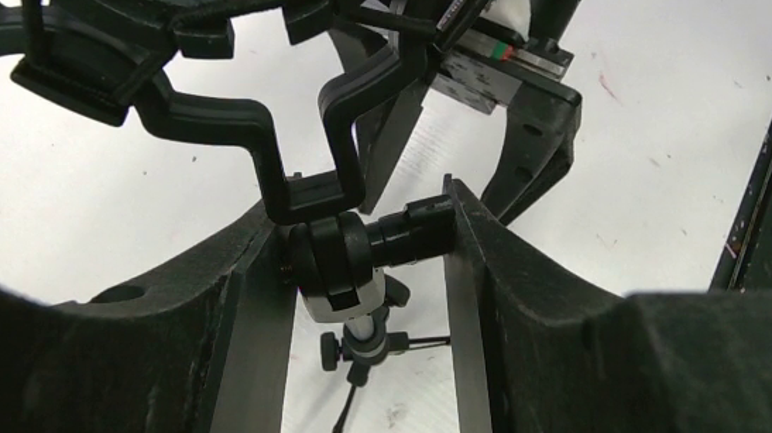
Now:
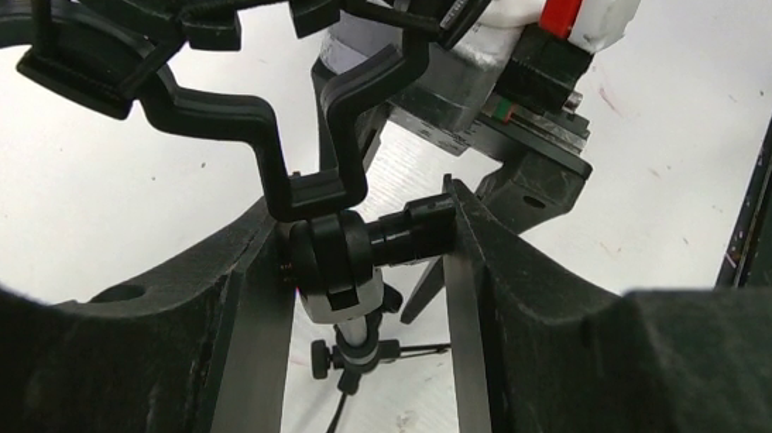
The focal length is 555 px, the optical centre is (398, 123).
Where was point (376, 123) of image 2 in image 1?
hidden
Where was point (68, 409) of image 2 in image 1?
on the gripper
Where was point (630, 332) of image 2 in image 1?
on the gripper
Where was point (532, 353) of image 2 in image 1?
on the gripper
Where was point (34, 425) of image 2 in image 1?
on the gripper
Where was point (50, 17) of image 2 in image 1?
on the gripper
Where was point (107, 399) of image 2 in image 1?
on the gripper
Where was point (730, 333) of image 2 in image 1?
on the gripper
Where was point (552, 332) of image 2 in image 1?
on the gripper
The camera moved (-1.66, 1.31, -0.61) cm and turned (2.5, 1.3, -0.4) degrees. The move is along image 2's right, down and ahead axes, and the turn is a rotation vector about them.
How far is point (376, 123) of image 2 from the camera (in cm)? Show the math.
Match in image 1: hidden, so can't triangulate
Estimated depth ~ 20.7 cm
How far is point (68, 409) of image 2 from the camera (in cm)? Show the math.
Match in image 1: it moves with the camera, so can't triangulate
Estimated depth ~ 4.6 cm
